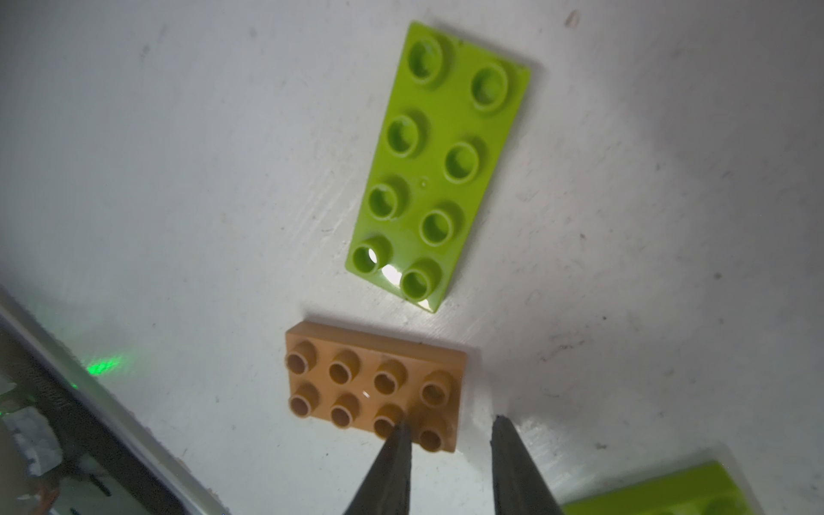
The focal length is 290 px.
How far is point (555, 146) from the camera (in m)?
0.076
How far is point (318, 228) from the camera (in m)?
0.098
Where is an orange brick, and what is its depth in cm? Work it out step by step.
Pixel: (365, 380)
Endpoints: (288, 370), (459, 403)
Apparent span = √((459 − 288)² + (403 − 370)²) = 174 px
Physical span ≈ 6.0 cm
Depth = focal length × physical span / apparent span = 290 × 6.0 / 174 = 10.0 cm
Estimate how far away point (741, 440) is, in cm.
8.3
